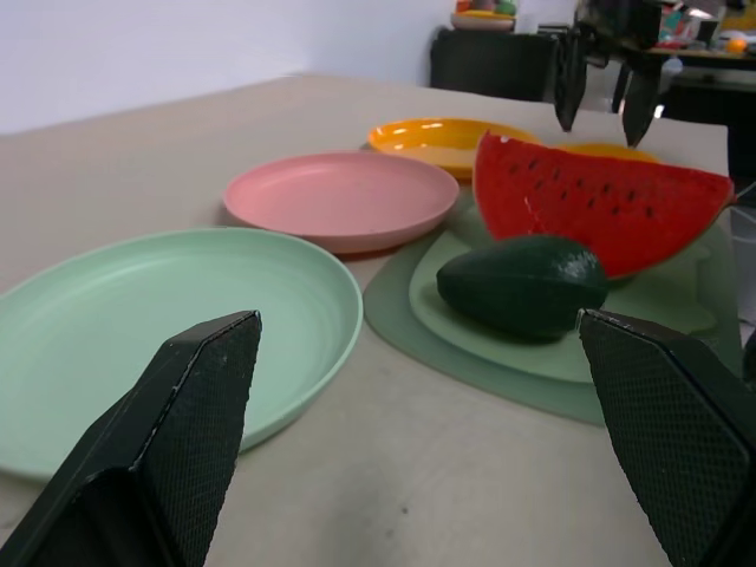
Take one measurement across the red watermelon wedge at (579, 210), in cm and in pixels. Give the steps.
True size ~ 13.7 cm
Edges: (475, 192), (702, 232)
Size in pixels = sqrt((702 - 475)**2 + (232 - 192)**2) = 230 px
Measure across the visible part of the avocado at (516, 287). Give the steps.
True size ~ 8.7 cm
Edges: (437, 287), (607, 287)
Size in pixels = 607 - 437 = 170 px
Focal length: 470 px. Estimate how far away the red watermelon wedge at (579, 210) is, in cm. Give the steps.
Depth = focal length * true size / size in pixels = 470 * 13.7 / 230 = 28.0 cm
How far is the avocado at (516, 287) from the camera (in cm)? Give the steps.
Depth = focal length * true size / size in pixels = 470 * 8.7 / 170 = 24.1 cm
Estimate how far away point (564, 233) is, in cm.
29.2
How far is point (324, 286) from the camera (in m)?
0.278
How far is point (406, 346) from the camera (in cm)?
24.7
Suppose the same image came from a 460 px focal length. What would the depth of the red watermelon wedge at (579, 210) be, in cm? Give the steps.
Depth = focal length * true size / size in pixels = 460 * 13.7 / 230 = 27.4 cm
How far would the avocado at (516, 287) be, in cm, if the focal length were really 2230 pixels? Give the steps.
Depth = focal length * true size / size in pixels = 2230 * 8.7 / 170 = 114.1 cm
